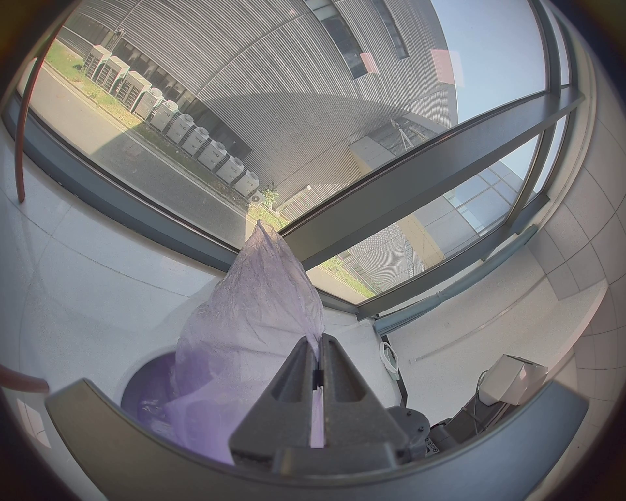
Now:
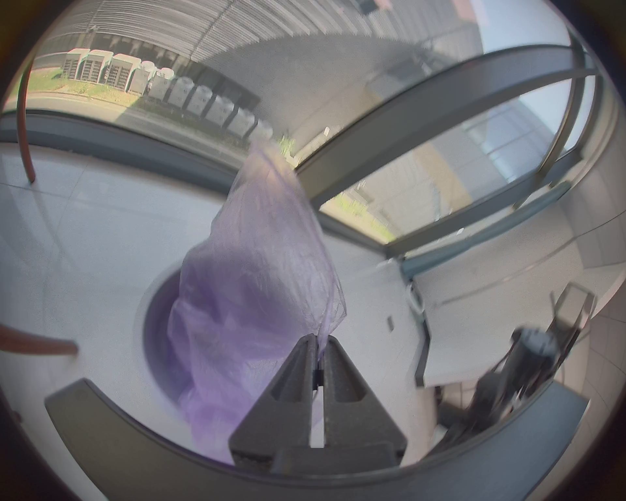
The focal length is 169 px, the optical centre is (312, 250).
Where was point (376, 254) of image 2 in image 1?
[348, 316]
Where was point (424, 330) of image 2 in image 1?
[400, 388]
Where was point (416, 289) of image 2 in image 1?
[389, 348]
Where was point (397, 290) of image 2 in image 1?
[371, 349]
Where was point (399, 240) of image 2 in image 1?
[372, 300]
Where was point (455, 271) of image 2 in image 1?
[429, 327]
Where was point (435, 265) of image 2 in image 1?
[408, 322]
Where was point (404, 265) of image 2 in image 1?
[377, 324]
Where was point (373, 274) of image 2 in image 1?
[344, 336]
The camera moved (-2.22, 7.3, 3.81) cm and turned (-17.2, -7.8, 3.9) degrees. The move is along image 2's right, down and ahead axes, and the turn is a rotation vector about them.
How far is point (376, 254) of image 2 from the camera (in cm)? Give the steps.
Same point in image 1: (348, 316)
Lens distortion: small
With the camera's turn undone = (348, 316) rotated by (17.2, 7.8, -3.9) degrees = (372, 260)
Shift in y = 260 - 254 = 6 px, too small to triangulate
Depth by eye ≈ 154.2 cm
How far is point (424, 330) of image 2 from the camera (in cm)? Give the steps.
Same point in image 1: (400, 388)
Lens distortion: too large to triangulate
Depth by eye ≈ 206.4 cm
